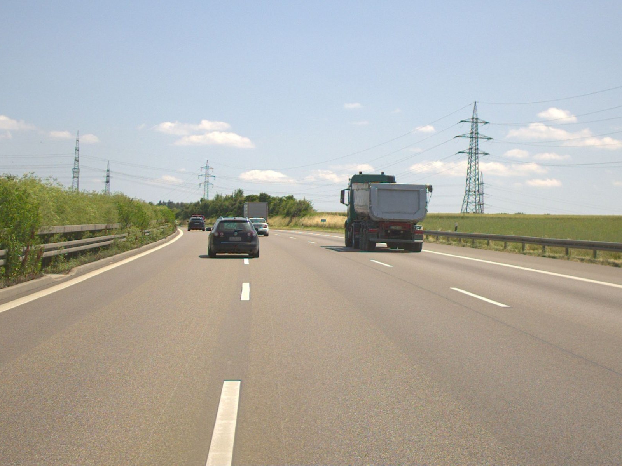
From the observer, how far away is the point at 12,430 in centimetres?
953

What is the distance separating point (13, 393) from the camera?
11.6m

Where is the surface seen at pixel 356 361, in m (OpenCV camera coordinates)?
(0.49, 1.38, 14.31)

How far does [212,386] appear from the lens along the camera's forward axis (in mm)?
12245

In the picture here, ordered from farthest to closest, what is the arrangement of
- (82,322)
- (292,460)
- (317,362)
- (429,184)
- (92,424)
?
(429,184)
(82,322)
(317,362)
(92,424)
(292,460)

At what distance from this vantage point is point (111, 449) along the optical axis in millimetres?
8803

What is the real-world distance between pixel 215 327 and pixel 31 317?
3.18m

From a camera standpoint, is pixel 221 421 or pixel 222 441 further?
pixel 221 421

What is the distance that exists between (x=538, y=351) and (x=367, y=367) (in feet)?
9.09

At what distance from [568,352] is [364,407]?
540 cm

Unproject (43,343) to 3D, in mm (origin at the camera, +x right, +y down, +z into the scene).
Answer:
(-3256, 1336, 16209)

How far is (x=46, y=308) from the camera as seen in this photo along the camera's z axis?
2187 centimetres

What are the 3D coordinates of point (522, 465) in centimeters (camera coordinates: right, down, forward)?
(132, 144, 834)

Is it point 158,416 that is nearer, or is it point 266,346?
point 158,416

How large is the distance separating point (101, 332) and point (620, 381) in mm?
7449

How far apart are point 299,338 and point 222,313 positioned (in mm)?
4384

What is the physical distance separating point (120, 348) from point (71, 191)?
83.5ft

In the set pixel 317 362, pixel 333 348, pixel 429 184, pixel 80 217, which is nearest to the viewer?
pixel 317 362

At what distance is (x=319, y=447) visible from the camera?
910 centimetres

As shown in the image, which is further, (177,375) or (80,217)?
(80,217)

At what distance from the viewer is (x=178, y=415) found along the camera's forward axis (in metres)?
10.4

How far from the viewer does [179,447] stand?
9.00 m

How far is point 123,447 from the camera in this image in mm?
8909
